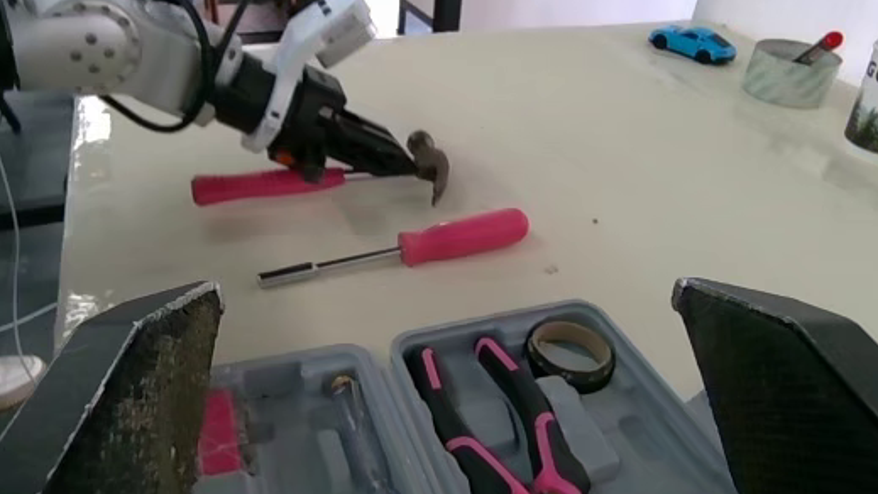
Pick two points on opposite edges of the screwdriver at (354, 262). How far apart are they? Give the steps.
Physical span ≈ 16.7 cm
Opposite edges: (259, 284), (526, 223)
Span in pixels = √((526 - 259)² + (284 - 223)²) = 274 px
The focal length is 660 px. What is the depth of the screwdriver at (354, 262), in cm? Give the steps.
Depth = focal length · physical span / span in pixels = 660 · 16.7 / 274 = 40.2 cm
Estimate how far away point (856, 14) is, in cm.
67.0
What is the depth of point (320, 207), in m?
0.448
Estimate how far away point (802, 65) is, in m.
0.621
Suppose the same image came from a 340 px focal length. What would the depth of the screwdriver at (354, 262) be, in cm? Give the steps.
Depth = focal length · physical span / span in pixels = 340 · 16.7 / 274 = 20.7 cm
